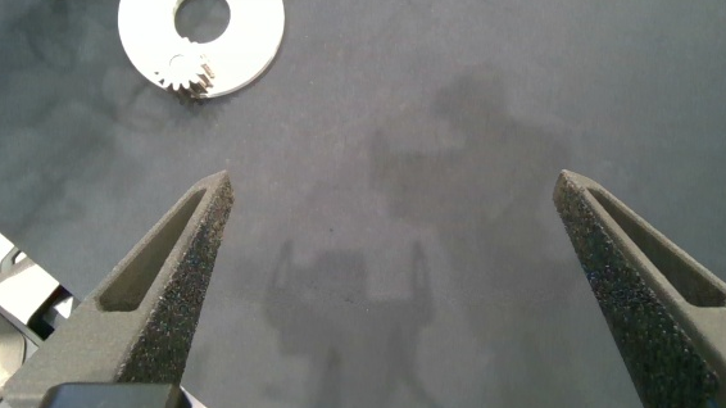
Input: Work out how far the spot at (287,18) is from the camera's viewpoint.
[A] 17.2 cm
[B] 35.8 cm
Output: B
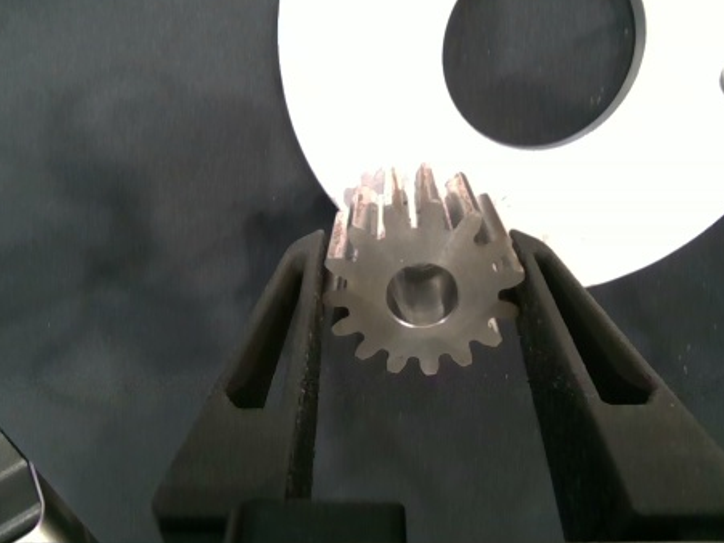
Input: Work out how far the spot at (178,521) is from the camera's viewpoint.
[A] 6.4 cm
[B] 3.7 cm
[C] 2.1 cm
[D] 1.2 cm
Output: A
